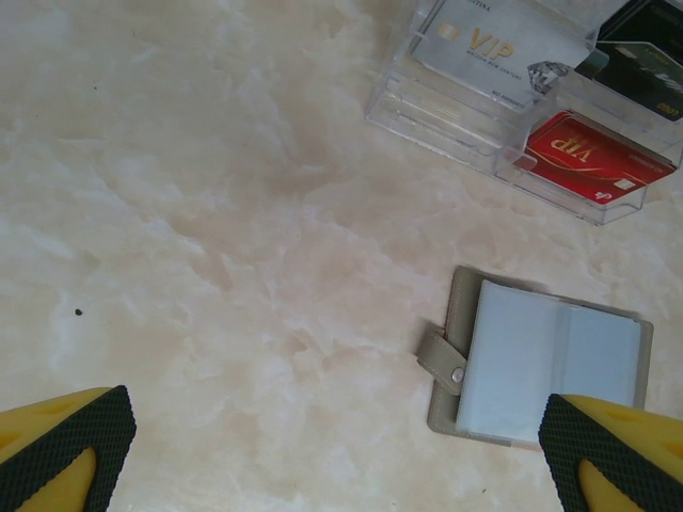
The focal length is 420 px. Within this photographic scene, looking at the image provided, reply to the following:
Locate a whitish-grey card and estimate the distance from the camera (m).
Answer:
[491, 43], 0.239 m

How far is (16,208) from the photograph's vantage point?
0.217 metres

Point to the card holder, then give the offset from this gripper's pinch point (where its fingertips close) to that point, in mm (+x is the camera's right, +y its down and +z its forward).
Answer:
(544,368), offset (137, 37, 180)

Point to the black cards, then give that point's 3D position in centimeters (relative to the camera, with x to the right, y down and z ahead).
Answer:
[640,43], at (17.4, -12.3, 23.5)

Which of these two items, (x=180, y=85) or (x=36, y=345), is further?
(x=180, y=85)

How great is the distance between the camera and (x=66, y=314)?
21.7cm

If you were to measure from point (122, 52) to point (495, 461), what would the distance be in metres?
0.338

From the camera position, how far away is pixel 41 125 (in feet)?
0.737

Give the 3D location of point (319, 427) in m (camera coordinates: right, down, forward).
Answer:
(-0.009, 0.097, 0.242)

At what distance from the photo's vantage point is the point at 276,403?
23.8 centimetres

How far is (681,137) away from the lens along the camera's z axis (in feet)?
0.888

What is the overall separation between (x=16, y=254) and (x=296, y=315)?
0.491 ft

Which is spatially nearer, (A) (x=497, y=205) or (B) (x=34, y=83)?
(B) (x=34, y=83)

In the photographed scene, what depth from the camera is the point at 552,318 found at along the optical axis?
0.921 feet

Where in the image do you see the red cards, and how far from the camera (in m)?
(592,160), 0.273 m

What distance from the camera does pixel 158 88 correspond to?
243mm

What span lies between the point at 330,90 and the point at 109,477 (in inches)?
9.65

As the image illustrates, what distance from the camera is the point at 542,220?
300 mm

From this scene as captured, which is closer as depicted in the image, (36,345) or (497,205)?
(36,345)

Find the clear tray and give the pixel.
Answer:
[470,101]

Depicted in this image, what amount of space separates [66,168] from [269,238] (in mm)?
115

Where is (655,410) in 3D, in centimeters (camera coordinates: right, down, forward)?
(23.6, 11.0, 30.4)
